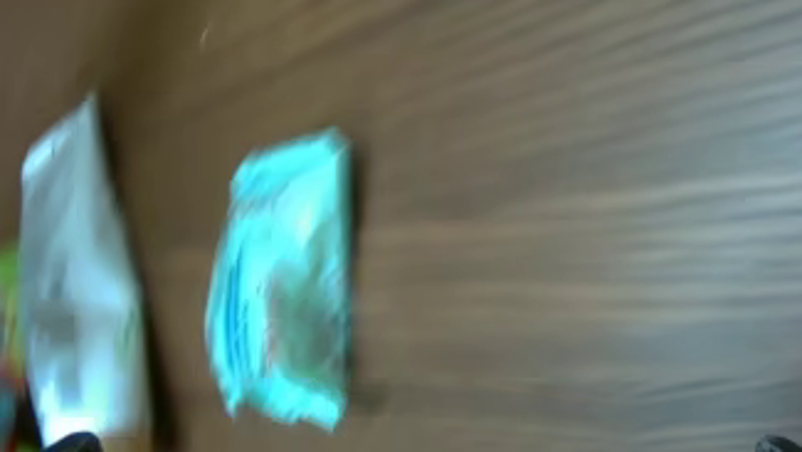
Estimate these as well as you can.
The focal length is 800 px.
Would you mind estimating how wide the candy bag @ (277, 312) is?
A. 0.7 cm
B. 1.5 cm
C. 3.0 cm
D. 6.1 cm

D

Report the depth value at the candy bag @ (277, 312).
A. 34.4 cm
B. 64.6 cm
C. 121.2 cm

A

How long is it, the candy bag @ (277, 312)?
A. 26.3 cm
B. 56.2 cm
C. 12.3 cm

C

